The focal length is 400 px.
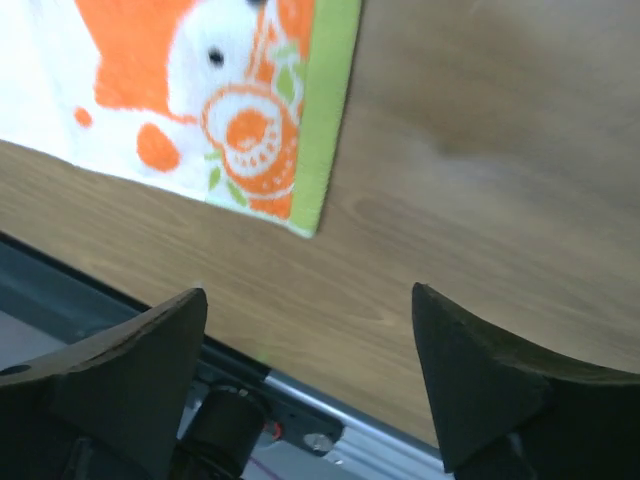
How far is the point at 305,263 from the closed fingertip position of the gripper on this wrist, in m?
0.116

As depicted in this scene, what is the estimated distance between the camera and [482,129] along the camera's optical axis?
0.590 ft

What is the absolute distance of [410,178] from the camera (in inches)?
8.08

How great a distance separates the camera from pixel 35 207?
324mm

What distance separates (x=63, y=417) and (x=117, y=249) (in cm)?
28.6

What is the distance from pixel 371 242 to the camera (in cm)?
23.8

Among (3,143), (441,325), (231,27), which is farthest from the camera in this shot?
(3,143)

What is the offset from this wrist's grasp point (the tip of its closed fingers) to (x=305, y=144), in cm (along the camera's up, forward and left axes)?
(7.2, 6.3, 0.4)

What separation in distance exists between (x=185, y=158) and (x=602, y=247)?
0.236m

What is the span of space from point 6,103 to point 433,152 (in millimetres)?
281

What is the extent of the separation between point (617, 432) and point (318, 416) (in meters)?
0.362

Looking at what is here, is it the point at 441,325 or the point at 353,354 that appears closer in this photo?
the point at 441,325

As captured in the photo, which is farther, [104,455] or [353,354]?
[353,354]

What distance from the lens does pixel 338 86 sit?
0.617ft

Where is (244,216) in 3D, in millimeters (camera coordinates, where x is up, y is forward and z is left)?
(17, 257, 50)

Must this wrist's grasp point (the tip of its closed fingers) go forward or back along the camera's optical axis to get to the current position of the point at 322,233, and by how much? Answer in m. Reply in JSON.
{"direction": "forward", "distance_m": 0.096}

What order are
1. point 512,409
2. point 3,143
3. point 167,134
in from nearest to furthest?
point 512,409 → point 167,134 → point 3,143

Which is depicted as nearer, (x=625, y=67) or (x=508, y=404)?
(x=508, y=404)

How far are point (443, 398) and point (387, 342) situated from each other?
0.183 m

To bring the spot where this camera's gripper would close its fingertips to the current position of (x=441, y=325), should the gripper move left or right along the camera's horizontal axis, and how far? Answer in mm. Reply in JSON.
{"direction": "right", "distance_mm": 38}

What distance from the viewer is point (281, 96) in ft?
0.656

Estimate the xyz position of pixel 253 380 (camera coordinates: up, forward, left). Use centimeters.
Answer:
(-12.7, 36.5, 6.3)

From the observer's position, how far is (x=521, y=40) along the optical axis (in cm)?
15.5

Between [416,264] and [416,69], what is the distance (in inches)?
4.36

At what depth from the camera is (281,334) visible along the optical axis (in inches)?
12.61

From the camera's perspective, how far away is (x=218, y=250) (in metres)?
0.284

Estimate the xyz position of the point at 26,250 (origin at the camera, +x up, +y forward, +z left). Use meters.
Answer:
(-0.007, 0.367, 0.278)
